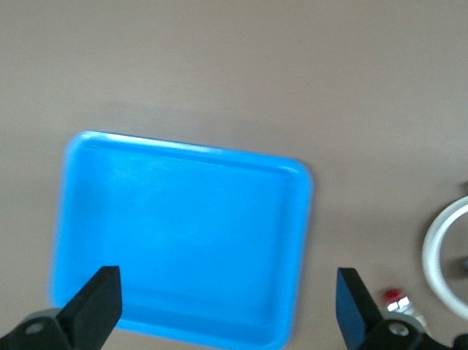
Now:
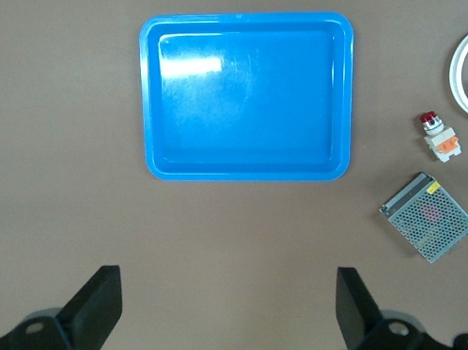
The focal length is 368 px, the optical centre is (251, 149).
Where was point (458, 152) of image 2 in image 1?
hidden
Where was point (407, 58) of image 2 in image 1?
[375, 219]
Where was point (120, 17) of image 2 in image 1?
[54, 119]
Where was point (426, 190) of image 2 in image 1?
out of view
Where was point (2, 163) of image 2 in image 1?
out of view
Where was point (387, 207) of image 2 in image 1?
out of view
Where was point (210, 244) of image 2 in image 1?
out of view
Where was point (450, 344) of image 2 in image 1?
on the gripper
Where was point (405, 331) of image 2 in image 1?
on the gripper
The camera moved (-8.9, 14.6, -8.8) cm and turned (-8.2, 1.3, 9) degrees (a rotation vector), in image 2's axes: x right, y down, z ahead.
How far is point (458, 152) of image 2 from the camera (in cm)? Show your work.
Match in image 1: hidden, so can't triangulate
Depth ≈ 58.8 cm
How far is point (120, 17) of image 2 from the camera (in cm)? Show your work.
Match in image 1: (54, 119)
Lens distortion: small
Corrected for the turn = (54, 119) rotated by (8.2, -1.3, -9) degrees = (33, 98)
Disparity in x = 33 - 120 = -87 px
Pixels from centre = 33 - 251 = -218 px
Depth = (focal length * move right - pixels from centre * move ahead) / disparity = (368 * (-8.9) - (-218) * (-8.8)) / (-87) = (-3275.2 - 1918.4) / (-87) = -5193.6 / (-87) = 59.7 cm
